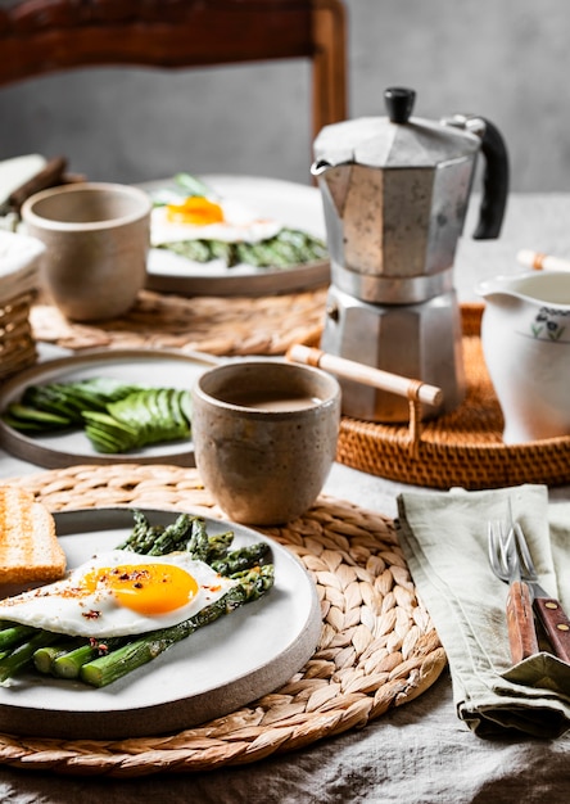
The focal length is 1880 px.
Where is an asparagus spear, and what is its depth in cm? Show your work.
Pixel: (175, 633)
Opposite edges: (82, 680), (272, 574)
Span in the image = sqrt((272 - 82)^2 + (680 - 574)^2) = 218 px
Physical span ≈ 10.7 cm
Distance from the camera = focal length * physical span / span in the image = 1880 * 10.7 / 218 = 92.3 cm
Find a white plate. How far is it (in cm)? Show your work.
Pixel: (245, 276)
Opposite edges: (146, 285), (321, 211)
Span in the image = sqrt((321 - 146)^2 + (285 - 211)^2) = 190 px
Physical span ≈ 14.2 cm
Distance from the camera = focal length * physical span / span in the image = 1880 * 14.2 / 190 = 140.5 cm
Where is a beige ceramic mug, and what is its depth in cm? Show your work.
Pixel: (265, 437)
Opposite edges: (259, 524), (268, 361)
Span in the image = sqrt((268 - 259)^2 + (524 - 361)^2) = 163 px
Physical span ≈ 9.1 cm
Distance from the camera = focal length * physical span / span in the image = 1880 * 9.1 / 163 = 105.0 cm
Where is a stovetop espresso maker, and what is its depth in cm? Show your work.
Pixel: (401, 244)
Opposite edges: (388, 421), (414, 93)
Span in the image = sqrt((414 - 388)^2 + (421 - 93)^2) = 329 px
Physical span ≈ 20.3 cm
Distance from the camera = focal length * physical span / span in the image = 1880 * 20.3 / 329 = 116.0 cm
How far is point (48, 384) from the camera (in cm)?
125.1
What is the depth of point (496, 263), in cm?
145.7
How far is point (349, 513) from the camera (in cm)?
107.5
